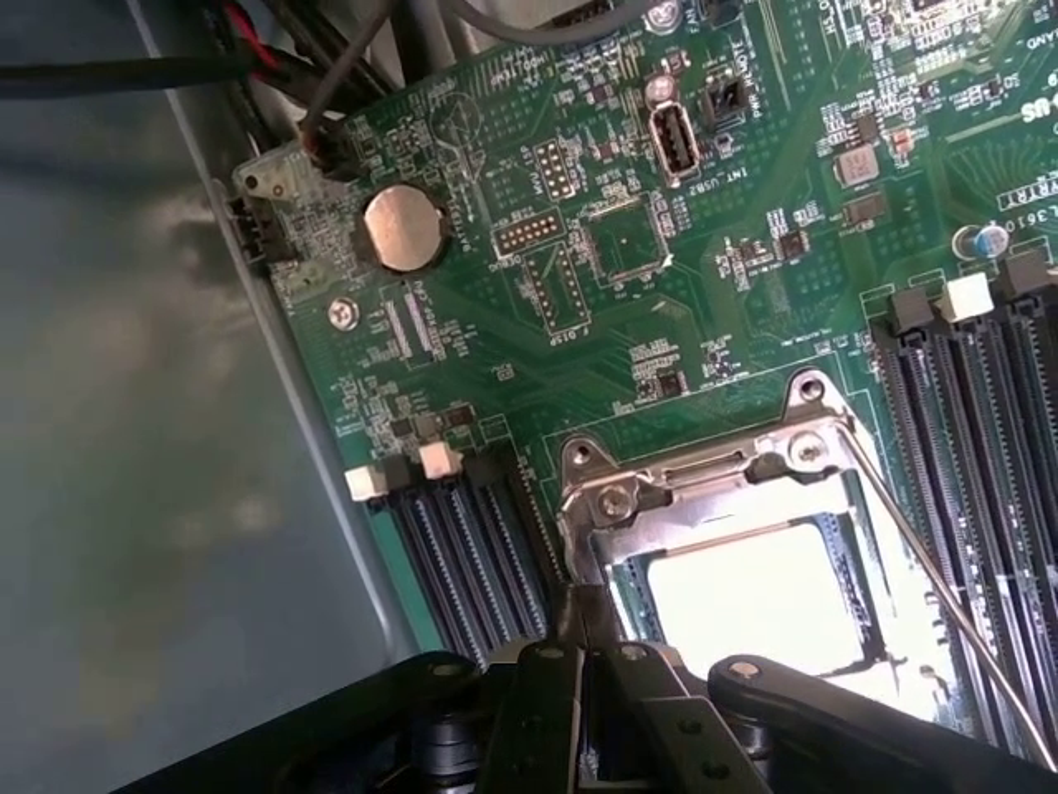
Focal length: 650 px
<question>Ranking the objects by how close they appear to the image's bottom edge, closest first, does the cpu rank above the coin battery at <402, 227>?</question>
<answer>Yes.</answer>
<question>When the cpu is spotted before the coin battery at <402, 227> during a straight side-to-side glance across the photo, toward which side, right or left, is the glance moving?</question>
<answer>Left.</answer>
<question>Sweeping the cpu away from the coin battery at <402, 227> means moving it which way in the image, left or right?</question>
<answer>Right.</answer>
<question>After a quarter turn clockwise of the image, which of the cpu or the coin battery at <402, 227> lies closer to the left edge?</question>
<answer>The cpu.</answer>
